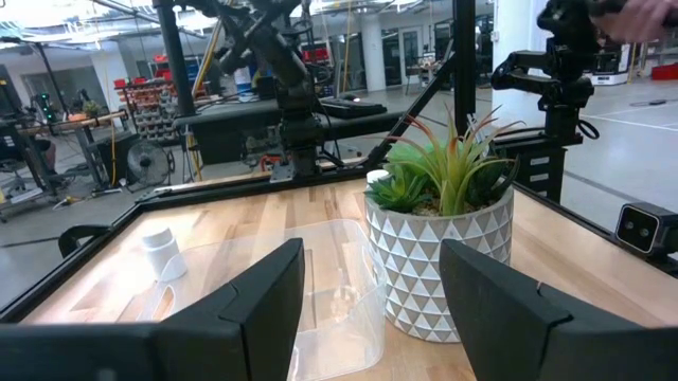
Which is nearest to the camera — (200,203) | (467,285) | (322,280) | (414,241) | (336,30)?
(467,285)

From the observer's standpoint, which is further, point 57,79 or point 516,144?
point 57,79

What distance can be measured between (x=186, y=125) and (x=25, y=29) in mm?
4159

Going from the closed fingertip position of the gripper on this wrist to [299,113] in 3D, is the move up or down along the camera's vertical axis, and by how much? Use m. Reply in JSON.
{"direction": "up", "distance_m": 0.185}

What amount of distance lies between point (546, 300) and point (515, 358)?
13 millimetres

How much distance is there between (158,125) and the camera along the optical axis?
3825 mm

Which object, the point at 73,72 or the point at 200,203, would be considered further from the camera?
the point at 73,72

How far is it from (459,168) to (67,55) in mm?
5063

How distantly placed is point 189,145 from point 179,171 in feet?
8.873

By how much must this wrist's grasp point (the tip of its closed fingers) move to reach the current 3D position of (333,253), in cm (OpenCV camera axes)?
(-2.2, 6.2, 35.7)

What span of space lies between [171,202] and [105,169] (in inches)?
137.99

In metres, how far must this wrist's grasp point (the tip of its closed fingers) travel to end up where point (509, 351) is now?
0.049

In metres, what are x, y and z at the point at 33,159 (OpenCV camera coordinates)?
(-3.167, -0.353, 3.482)

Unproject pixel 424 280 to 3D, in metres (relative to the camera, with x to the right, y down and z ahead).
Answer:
(0.071, 0.075, 0.295)

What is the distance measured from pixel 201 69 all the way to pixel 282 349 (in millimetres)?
1301

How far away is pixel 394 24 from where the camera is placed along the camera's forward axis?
12.494 ft

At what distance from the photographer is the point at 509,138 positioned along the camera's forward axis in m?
0.878

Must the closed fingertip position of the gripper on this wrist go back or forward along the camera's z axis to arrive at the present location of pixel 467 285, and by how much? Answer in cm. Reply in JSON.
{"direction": "back", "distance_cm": 2.3}

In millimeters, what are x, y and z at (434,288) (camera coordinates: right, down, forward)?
(80, 82, 295)

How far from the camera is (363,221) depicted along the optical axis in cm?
58.7

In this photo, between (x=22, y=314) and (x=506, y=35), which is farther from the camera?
(x=506, y=35)

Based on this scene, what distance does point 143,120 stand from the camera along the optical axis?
12.354 ft

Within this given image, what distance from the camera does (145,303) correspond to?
0.440m

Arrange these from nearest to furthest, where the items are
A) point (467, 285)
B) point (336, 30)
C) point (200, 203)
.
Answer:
point (467, 285)
point (200, 203)
point (336, 30)

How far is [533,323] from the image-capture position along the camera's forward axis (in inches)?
2.43

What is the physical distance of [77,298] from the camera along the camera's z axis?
46.9 centimetres

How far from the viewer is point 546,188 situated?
0.874m
